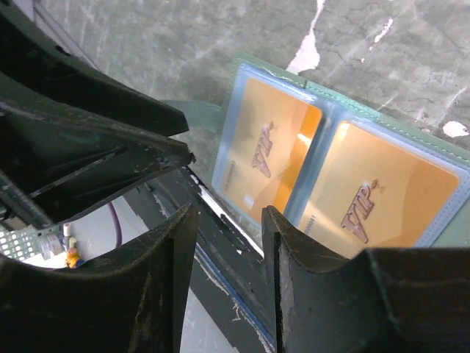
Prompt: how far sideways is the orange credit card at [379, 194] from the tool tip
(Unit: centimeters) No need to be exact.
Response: Right by 7cm

